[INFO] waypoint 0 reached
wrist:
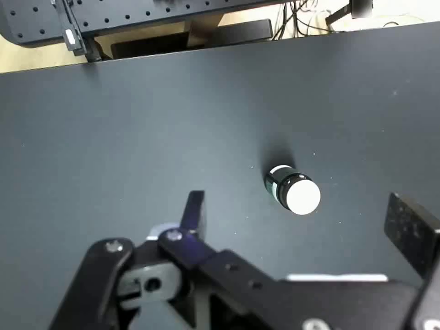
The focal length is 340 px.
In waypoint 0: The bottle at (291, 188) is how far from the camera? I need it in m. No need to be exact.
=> 0.51
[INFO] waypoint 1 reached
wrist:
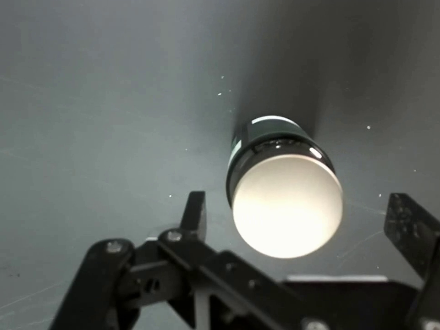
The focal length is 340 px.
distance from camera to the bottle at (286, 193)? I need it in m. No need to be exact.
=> 0.16
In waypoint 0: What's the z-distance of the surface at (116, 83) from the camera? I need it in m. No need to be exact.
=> 0.55
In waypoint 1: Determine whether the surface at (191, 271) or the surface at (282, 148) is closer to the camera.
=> surface at (191, 271)
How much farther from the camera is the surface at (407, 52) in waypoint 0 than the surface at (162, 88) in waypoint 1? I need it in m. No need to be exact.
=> 0.35
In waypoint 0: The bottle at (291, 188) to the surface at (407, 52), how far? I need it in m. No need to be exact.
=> 0.36
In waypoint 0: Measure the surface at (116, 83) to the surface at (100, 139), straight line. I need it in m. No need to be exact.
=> 0.10
